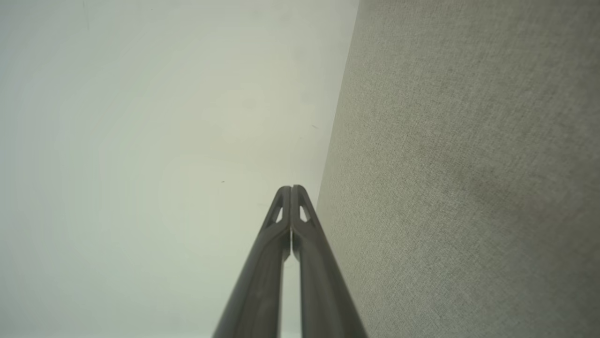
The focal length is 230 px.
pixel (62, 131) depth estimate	41.2 centimetres.
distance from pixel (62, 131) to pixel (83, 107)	6.6 centimetres.
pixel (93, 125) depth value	41.5 centimetres.
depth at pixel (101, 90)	40.0 centimetres.
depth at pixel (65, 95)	39.3 centimetres.
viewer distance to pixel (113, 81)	40.0 centimetres.
